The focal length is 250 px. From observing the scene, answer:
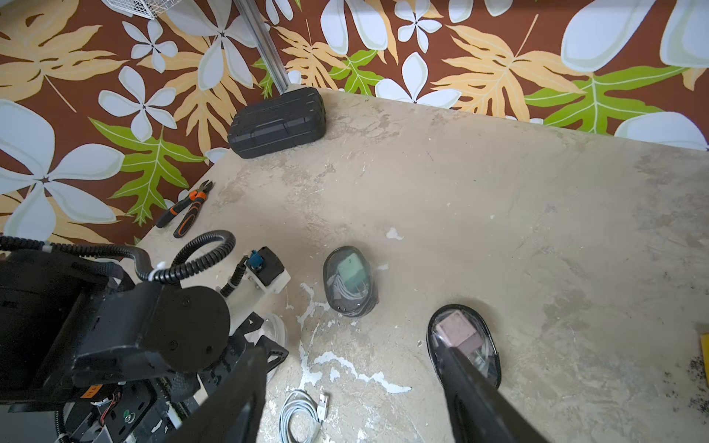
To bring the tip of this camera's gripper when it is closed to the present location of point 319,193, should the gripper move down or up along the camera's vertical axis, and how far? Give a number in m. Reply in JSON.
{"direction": "up", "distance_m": 0.107}

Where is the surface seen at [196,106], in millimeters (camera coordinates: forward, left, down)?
(674, 424, -289)

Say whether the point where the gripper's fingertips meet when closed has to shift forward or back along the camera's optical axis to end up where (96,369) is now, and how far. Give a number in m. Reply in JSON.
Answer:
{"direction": "forward", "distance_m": 0.081}

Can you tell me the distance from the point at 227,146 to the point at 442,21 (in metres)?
0.656

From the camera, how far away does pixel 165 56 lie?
23.07 inches

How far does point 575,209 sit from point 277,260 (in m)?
0.449

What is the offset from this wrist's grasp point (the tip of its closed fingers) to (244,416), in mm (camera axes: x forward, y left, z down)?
(-16, 35, 8)

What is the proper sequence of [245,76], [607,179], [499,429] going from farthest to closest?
[245,76]
[607,179]
[499,429]

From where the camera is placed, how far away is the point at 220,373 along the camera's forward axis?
0.264 meters

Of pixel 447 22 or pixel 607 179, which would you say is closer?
pixel 607 179

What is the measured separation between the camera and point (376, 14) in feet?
1.717

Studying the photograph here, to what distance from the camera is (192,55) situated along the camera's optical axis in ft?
2.059

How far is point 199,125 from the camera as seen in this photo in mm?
696

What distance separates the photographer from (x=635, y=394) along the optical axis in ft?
0.887

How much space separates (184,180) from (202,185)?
0.358 feet

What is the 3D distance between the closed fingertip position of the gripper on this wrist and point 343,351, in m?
0.304

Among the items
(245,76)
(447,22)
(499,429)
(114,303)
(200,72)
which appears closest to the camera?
(499,429)

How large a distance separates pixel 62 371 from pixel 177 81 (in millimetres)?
664

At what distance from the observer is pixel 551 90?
0.450 meters

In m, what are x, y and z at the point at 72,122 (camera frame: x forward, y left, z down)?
(0.499, 0.565, -0.185)

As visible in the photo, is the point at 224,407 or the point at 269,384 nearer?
the point at 224,407

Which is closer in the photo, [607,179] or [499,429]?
[499,429]

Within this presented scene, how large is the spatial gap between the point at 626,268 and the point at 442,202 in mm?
252

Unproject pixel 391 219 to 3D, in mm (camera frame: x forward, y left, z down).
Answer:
(463, -72, -2)

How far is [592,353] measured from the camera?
0.296 metres

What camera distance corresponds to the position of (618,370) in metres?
0.283

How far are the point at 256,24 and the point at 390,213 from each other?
0.658m
